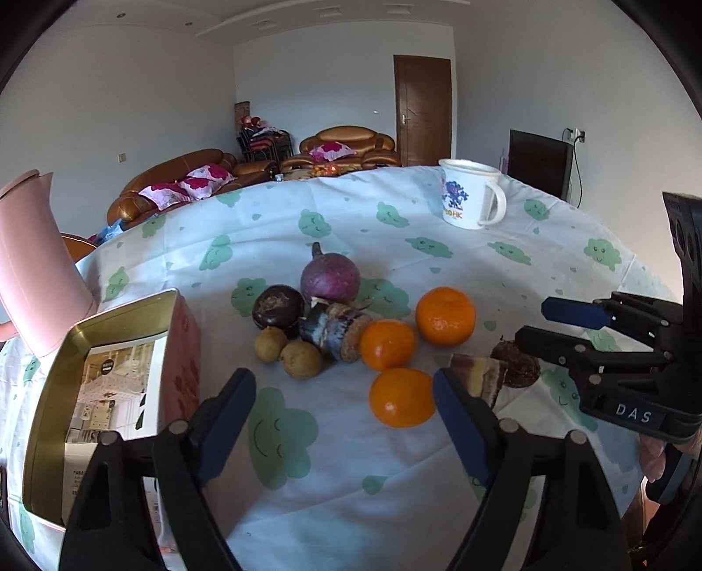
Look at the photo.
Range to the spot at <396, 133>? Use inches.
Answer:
138.4 inches.
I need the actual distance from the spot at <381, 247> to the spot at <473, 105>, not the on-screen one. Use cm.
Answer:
379.7 centimeters.
